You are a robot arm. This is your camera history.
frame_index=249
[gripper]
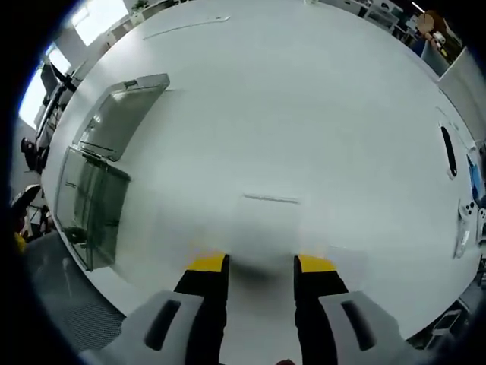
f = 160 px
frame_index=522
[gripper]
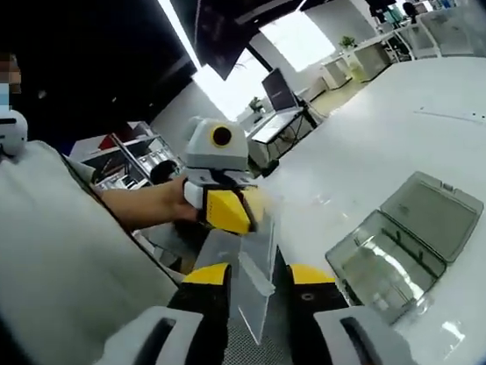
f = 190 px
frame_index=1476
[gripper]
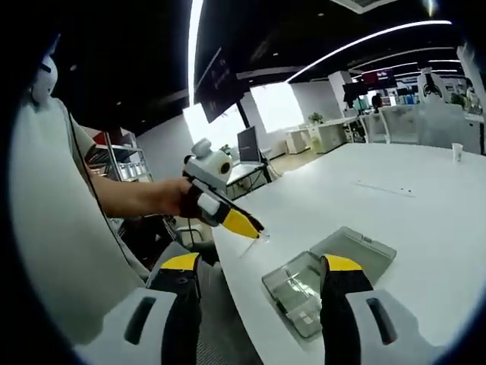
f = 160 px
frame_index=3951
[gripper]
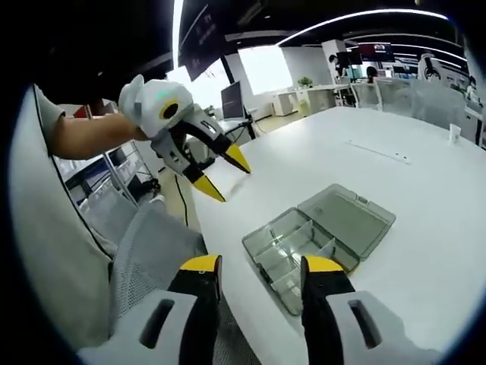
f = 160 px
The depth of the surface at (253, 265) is 267 mm.
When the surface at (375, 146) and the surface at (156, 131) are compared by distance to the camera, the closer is the surface at (156, 131).
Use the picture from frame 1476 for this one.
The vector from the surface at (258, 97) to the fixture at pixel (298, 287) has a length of 4988 mm.
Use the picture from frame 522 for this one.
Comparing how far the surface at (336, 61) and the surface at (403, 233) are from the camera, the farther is the surface at (336, 61).
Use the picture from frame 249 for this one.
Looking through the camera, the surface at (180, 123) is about 150 mm away.
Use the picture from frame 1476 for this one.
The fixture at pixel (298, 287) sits 274 mm from the camera.
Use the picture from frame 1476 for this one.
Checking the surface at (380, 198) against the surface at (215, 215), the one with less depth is the surface at (215, 215).
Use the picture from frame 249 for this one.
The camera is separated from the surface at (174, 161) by 141 mm.
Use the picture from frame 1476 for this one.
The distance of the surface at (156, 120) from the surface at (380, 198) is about 4684 mm.
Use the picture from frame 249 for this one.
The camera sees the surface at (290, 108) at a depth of 150 mm.
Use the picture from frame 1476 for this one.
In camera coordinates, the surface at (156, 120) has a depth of 3450 mm.
